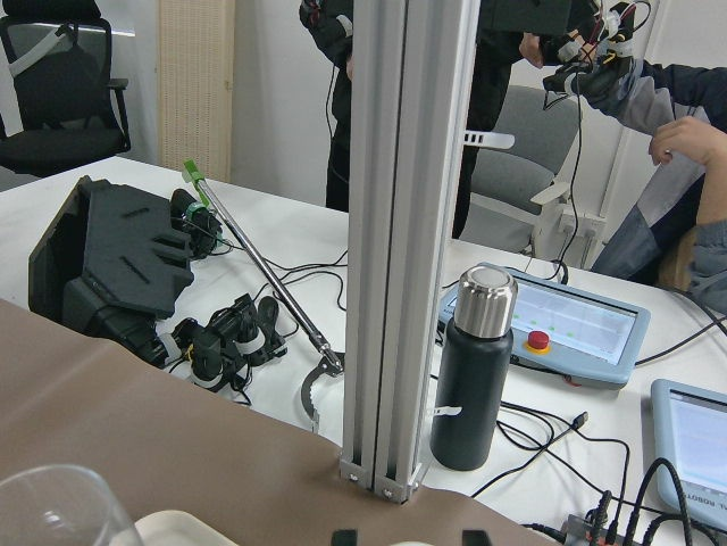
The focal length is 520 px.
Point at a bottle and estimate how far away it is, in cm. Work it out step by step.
Pixel: (478, 334)
Edge pixels: (440, 362), (506, 372)
Apparent size = sqrt((506 - 440)^2 + (372 - 362)^2) = 67 px
True size ≈ 6.7 cm
Distance from the camera = focal length * true size / apparent size = 520 * 6.7 / 67 = 52.0 cm
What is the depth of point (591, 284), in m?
0.99
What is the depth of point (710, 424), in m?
0.65
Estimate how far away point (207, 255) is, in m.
1.02
